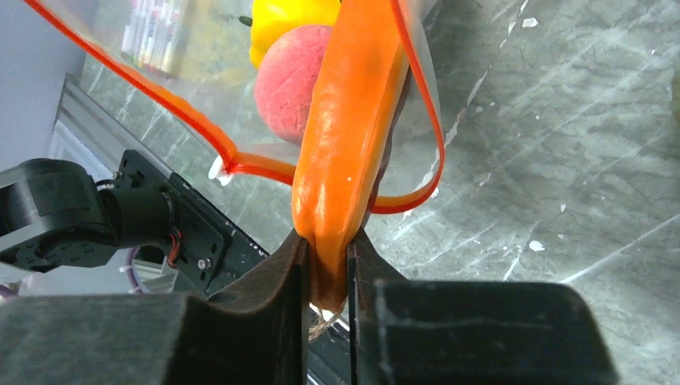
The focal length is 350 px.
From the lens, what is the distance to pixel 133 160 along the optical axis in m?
0.414

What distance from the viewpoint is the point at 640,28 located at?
0.193 m

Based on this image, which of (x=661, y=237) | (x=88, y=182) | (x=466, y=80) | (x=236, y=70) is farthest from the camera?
(x=236, y=70)

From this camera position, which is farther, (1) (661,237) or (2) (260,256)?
(2) (260,256)

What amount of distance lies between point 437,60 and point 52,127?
1.902 ft

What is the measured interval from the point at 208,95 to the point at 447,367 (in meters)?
0.383

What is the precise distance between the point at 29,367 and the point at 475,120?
0.245 metres

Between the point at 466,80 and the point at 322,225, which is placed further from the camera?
the point at 466,80

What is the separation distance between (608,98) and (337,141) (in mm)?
176

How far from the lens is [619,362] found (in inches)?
7.90

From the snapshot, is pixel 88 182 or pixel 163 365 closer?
pixel 163 365

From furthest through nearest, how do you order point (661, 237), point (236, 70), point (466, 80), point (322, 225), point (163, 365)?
point (236, 70), point (466, 80), point (661, 237), point (322, 225), point (163, 365)

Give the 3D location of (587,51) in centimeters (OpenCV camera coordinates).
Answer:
(14.3, -8.3, 20.5)

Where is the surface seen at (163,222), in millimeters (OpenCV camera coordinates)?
(-191, 33, 361)

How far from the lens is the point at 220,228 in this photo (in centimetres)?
35.4

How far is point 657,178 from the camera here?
0.191 meters

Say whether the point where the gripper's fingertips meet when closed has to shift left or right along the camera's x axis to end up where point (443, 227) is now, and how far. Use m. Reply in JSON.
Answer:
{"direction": "right", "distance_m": 0.075}

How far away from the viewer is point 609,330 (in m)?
0.203

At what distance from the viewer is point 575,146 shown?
0.209 meters

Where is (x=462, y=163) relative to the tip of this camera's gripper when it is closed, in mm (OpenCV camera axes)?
(86, -38, 92)

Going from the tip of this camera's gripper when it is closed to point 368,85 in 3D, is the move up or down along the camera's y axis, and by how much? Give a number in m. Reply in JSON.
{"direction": "up", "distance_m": 0.057}

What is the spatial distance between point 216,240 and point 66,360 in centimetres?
33.7

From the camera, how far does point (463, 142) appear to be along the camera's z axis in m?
0.240

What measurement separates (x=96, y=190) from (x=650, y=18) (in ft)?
1.377

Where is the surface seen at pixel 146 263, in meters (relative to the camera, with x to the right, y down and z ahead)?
(-0.239, 0.087, 0.412)

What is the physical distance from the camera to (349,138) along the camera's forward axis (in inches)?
4.94

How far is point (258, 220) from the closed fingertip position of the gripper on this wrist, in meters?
0.200
